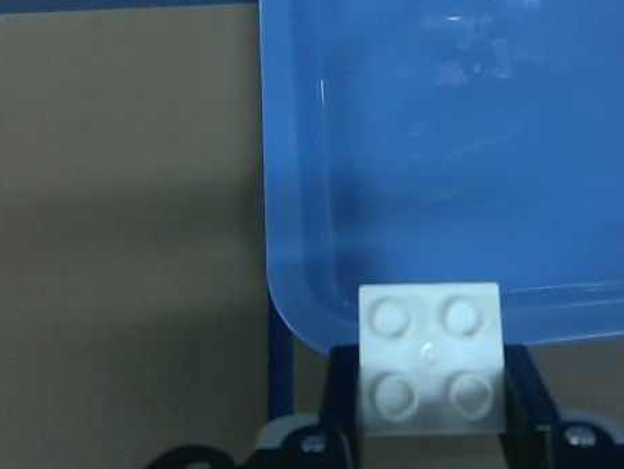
Range to the white block at pixel (432,338), in mm? Just the number.
Answer: 135
need width of the white block at pixel (432,338)
In mm, please. Just the number.
Answer: 31
The blue tray at pixel (559,110) to the white block at pixel (432,338), how far, in mm? Just the number.
Answer: 188
How far back from the lens is the blue tray at pixel (559,110), in mm? Just the number.
Answer: 298
